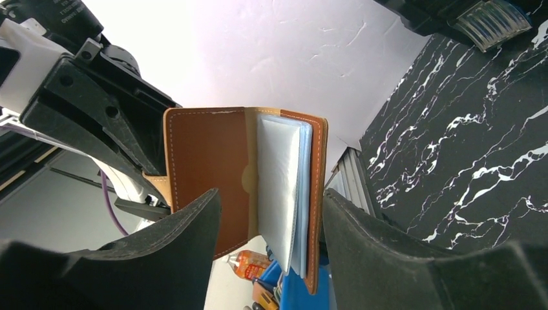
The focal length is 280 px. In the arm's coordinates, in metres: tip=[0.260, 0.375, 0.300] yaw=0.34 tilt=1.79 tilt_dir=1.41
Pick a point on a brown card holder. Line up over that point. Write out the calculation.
Brown card holder: at (210, 134)
Going straight down, the gripper lands at: (308, 209)
Offset right in the image ≈ 0.009 m (measured in the arm's xy plane; from this camera angle, the point appears left of the landing spot)
Offset up in the image ≈ 0.025 m
Image right, in the arm's axes = (cos(yaw), sin(yaw)) = (cos(0.34), sin(0.34)) = (0.943, 0.333)
Image up, in the arm's axes = (-sin(yaw), cos(yaw)) = (-0.333, 0.943)
Move = offset right × image right + offset up × image up = 0.009 × (0.943, 0.333) + 0.025 × (-0.333, 0.943) = (0.000, 0.027) m
New position = tip + move = (0.260, 0.375) + (0.000, 0.027) = (0.260, 0.402) m
Distance to move = √(0.000² + 0.027²) = 0.027 m
Lined up before moving (within 0.02 m)? 0.027 ≥ 0.02, so no
